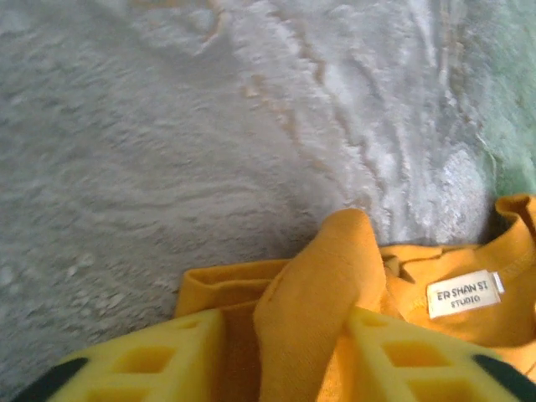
**Question:** With the gripper opened to 3 centimeters, will the small white neck tag fit between the fingers? (Y/N)
**Answer:** Y

**Question:** Which one is more distant from the lens: the cloth or the small white neck tag?
**Answer:** The small white neck tag

